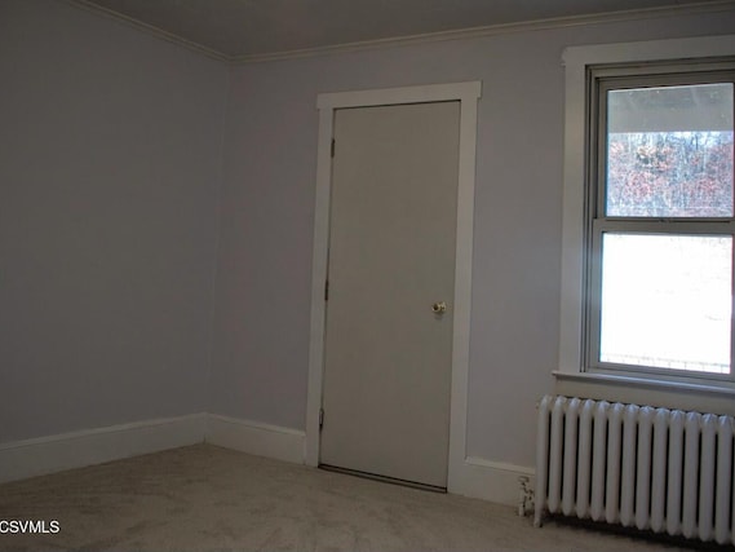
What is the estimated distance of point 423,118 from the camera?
3311 mm

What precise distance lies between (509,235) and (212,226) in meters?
1.90

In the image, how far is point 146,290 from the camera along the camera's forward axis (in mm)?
3513

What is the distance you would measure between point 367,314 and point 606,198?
1387mm

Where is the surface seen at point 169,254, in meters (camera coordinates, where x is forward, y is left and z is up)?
(3.64, 1.20, 0.13)

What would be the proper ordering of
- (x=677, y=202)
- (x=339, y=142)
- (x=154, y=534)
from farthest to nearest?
(x=339, y=142)
(x=677, y=202)
(x=154, y=534)

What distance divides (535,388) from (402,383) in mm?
702

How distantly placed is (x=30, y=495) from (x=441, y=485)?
6.48ft

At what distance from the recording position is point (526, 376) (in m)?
3.03

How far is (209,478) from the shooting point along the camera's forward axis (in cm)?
313

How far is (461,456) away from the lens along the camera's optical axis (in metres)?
3.12

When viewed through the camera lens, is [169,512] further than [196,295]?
No

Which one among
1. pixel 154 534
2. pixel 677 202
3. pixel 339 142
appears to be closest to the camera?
pixel 154 534

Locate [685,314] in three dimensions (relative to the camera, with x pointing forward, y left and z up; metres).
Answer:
(2.82, -1.47, -0.18)

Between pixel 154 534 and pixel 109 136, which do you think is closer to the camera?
pixel 154 534

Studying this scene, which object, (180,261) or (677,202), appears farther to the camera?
(180,261)

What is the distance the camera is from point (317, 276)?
3547 millimetres

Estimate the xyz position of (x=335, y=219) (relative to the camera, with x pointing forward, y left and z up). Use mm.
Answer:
(3523, 190, 333)

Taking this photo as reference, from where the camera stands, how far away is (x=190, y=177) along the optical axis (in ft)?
12.3

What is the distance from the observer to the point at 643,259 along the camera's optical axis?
290cm

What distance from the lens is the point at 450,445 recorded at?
3.15 metres

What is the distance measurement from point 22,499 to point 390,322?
76.5 inches

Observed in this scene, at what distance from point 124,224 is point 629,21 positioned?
282cm
